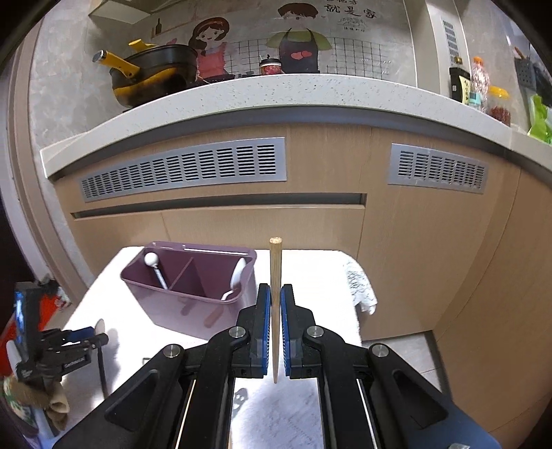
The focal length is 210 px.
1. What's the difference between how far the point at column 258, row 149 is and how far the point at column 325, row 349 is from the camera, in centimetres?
28.0 cm
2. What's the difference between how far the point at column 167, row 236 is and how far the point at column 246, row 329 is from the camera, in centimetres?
38.9 cm
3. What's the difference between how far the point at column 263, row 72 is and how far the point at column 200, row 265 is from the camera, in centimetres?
36.0 cm
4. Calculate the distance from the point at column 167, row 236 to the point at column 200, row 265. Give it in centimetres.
24.2 cm
